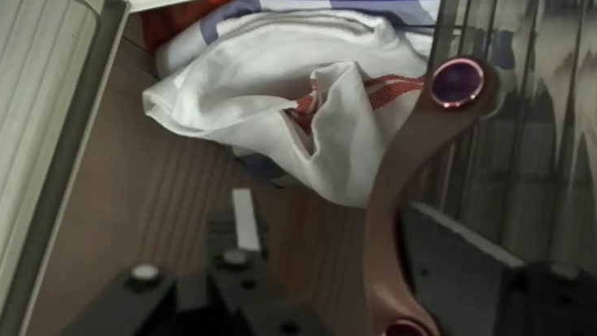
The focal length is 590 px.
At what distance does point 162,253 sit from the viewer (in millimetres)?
415

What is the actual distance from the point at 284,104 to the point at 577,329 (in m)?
0.235

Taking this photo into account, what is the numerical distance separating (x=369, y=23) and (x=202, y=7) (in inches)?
4.10

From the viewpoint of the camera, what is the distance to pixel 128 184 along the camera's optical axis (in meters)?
0.385

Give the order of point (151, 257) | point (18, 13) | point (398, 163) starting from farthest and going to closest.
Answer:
point (151, 257), point (18, 13), point (398, 163)

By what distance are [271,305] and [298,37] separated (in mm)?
224

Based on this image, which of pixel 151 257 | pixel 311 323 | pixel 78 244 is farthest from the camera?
pixel 151 257

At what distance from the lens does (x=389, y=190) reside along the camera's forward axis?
177 millimetres

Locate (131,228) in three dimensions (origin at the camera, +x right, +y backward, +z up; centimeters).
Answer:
(-11.3, -39.1, -4.1)

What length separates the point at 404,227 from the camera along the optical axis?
0.548 ft

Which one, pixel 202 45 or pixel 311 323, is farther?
pixel 202 45

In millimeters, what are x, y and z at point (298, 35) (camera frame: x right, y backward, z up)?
(-1, -307, 68)

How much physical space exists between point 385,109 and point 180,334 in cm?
25.2

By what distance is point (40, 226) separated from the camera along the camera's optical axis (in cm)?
30.3

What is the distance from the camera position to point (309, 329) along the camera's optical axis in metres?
0.098

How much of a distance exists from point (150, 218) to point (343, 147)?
14.9cm

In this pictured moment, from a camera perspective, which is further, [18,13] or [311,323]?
[18,13]

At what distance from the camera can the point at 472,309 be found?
0.128 meters

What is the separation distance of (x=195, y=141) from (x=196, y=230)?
0.219ft

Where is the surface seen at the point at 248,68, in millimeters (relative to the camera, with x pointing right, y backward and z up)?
(-28, -328, 55)

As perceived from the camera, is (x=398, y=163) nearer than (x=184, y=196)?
Yes

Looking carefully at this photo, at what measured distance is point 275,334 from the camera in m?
0.096

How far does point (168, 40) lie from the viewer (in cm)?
36.2
